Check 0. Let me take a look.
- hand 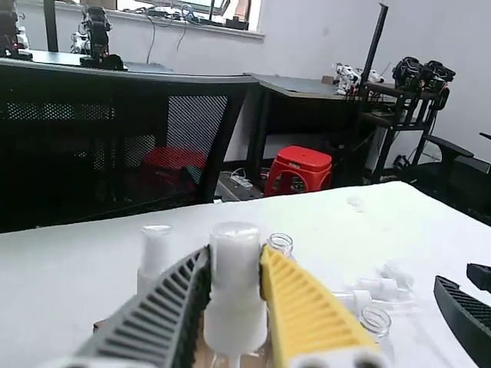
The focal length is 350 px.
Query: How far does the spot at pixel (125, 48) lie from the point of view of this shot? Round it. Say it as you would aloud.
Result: seven feet
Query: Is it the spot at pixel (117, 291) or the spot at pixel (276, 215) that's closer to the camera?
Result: the spot at pixel (117, 291)
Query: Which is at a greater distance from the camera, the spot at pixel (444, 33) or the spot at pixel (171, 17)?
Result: the spot at pixel (444, 33)
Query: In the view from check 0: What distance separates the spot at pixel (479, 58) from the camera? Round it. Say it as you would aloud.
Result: eight feet
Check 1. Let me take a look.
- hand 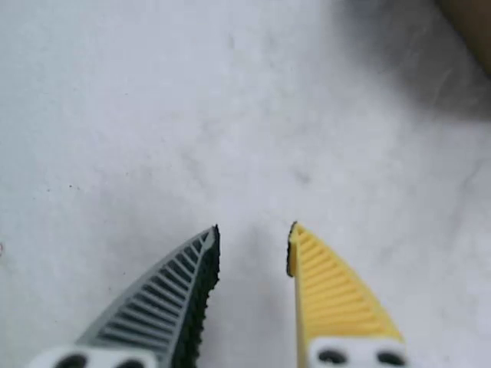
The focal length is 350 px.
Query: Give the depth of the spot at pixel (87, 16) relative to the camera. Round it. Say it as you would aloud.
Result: one foot
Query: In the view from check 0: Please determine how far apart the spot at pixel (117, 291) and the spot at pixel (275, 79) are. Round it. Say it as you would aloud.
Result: seven feet
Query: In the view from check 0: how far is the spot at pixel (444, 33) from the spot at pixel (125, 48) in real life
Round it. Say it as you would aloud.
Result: seven feet
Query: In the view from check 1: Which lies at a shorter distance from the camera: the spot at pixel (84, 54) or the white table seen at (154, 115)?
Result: the white table seen at (154, 115)
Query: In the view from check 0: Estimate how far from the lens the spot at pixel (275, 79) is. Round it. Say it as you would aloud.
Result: eight feet
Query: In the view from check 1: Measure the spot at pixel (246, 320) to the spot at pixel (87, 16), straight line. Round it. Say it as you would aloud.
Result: one foot
